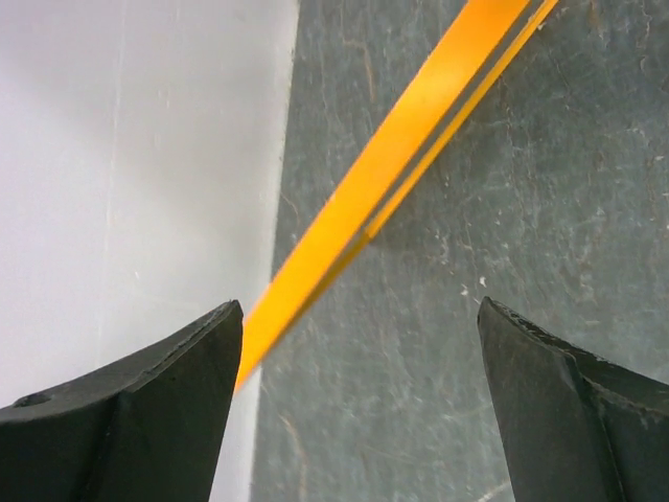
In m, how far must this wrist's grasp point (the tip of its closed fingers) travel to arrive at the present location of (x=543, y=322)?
0.352

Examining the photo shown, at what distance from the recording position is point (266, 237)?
72.5 cm

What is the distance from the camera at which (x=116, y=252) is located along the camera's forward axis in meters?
0.578

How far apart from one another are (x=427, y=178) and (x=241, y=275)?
13.12 inches

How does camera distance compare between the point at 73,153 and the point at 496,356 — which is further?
the point at 73,153

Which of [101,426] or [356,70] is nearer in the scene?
[101,426]

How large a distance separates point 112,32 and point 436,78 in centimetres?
49.3

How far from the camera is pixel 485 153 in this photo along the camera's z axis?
1.579ft

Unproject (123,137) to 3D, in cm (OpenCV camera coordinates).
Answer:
(-25.4, -13.8, 56.8)

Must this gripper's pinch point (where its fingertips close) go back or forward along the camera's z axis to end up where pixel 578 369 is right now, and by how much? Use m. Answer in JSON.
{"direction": "back", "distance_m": 0.065}

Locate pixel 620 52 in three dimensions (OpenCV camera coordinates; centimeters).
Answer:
(26.2, -18.2, 39.3)

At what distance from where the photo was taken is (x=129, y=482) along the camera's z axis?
79 mm

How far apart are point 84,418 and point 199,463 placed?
0.051 meters

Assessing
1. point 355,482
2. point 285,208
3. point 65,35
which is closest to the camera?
point 65,35

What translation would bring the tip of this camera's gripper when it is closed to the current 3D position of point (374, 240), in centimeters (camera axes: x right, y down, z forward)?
(4.4, -3.3, 43.3)

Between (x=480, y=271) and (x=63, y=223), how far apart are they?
0.471 metres

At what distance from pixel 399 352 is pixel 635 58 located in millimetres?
391

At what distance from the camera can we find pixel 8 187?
0.495 metres

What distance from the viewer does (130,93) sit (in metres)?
0.567

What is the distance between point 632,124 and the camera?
385 millimetres

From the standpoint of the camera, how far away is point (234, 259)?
0.698 meters

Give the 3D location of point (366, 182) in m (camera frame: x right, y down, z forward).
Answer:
(0.017, -0.035, 0.234)

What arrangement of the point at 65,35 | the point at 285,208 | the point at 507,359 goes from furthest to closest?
the point at 285,208
the point at 65,35
the point at 507,359

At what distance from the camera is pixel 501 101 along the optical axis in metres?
0.470

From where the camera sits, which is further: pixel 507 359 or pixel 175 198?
pixel 175 198

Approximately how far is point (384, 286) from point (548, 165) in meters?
0.240

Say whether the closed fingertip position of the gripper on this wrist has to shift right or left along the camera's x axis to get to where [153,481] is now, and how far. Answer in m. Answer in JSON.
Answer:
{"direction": "left", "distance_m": 0.043}
